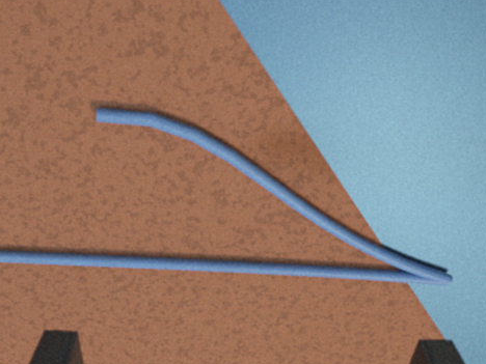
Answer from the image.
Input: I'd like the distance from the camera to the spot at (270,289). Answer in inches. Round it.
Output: 10 inches
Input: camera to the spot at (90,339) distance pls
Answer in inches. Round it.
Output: 10 inches
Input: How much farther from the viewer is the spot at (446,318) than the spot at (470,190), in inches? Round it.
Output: 2 inches
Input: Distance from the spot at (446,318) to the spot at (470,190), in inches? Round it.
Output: 3 inches
